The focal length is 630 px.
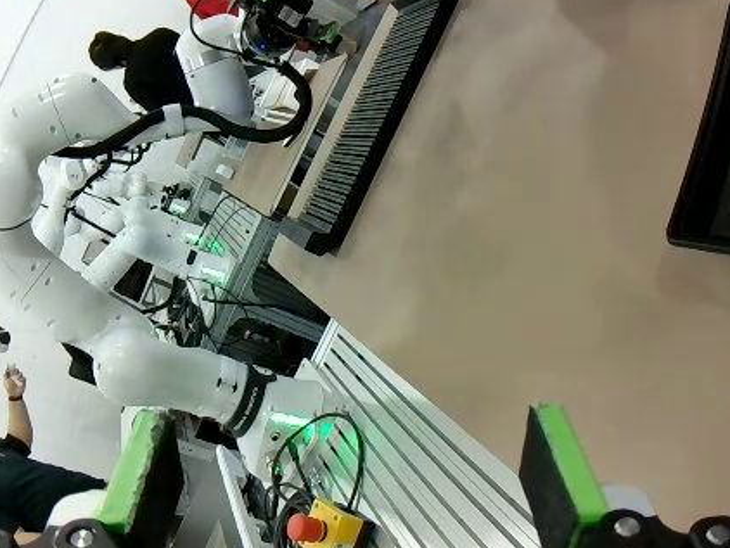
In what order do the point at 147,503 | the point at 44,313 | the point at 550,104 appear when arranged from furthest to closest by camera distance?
the point at 44,313, the point at 550,104, the point at 147,503

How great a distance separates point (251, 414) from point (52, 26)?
172.96 inches

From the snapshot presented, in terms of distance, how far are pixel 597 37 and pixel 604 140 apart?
133mm

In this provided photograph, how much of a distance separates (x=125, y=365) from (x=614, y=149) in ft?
2.479

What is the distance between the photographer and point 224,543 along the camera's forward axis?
1.072 meters

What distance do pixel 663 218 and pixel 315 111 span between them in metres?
1.739

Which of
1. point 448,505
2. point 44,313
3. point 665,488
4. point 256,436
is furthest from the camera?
point 256,436

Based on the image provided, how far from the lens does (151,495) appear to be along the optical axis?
0.118m

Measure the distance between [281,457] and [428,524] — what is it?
362 mm

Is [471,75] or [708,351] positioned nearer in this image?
[708,351]

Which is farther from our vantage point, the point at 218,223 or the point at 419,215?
the point at 218,223

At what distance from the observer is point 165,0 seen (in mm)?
4367

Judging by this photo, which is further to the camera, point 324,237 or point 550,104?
point 324,237

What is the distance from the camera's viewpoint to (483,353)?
1.755 feet

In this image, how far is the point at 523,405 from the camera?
0.468 m

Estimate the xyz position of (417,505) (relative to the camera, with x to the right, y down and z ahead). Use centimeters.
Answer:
(6.9, 29.7, 76.1)

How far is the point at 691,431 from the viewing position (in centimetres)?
32.6

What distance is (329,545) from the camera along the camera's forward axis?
2.560ft

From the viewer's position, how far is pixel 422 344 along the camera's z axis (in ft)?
2.041

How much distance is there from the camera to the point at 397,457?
842mm

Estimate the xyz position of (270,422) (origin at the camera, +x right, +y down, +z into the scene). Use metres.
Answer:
(-0.154, 0.248, 1.008)

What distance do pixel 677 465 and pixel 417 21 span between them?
2.631 feet

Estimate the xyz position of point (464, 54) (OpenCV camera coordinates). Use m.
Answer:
(0.137, -0.294, 0.799)
